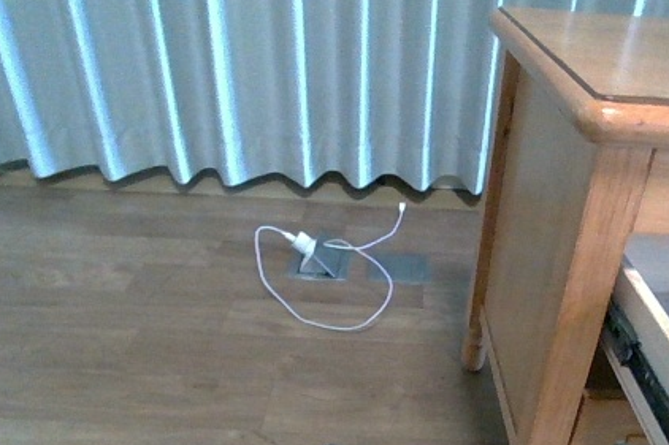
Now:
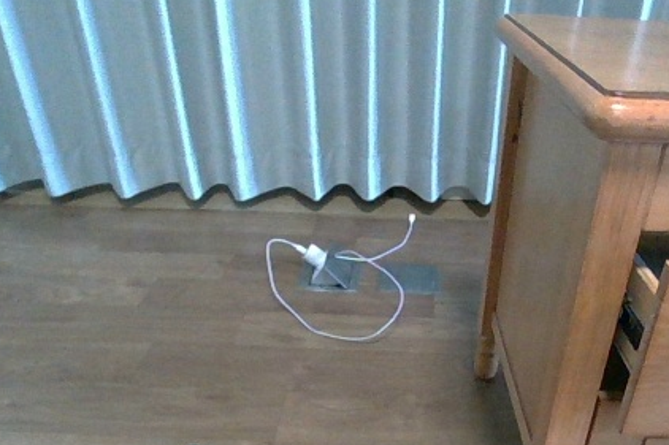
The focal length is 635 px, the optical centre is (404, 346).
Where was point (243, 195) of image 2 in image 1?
[232, 180]
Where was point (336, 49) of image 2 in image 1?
[328, 35]
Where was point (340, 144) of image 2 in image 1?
[330, 131]
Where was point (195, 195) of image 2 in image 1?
[184, 179]
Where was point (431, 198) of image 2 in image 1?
[422, 187]
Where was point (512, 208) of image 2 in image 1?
[502, 204]
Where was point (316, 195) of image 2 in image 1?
[306, 182]
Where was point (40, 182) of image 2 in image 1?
[25, 163]
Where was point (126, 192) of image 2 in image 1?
[113, 174]
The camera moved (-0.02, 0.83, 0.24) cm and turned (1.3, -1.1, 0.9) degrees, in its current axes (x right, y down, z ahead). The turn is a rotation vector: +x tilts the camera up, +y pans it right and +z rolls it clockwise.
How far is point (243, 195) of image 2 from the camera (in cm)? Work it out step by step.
In image 1: (232, 180)
Lens distortion: small
Without the rotation = (232, 180) rotated by (-1.3, 1.1, -0.9) degrees = (243, 199)
Shift in y = 199 - 195 = 4 px, too small to triangulate
Depth ~ 150.1 cm
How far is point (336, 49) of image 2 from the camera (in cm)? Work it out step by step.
In image 1: (328, 35)
Lens distortion: small
Without the rotation = (328, 35) rotated by (-1.3, 1.1, -0.9) degrees = (336, 54)
Shift in y = 54 - 49 = 5 px, too small to triangulate
Depth ~ 133.8 cm
